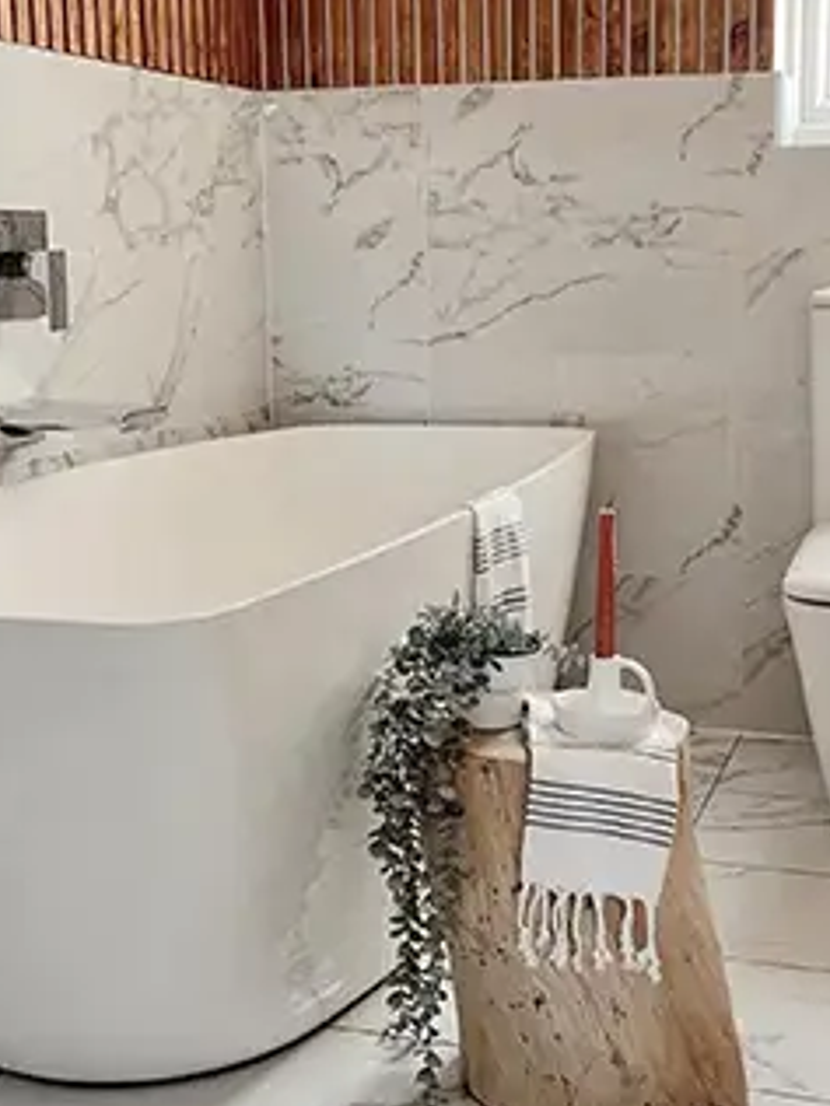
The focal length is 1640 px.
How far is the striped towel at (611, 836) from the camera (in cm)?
189.2
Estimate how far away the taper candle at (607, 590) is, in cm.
196.8
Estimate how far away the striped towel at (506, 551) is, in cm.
260.6
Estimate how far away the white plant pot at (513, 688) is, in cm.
203.3
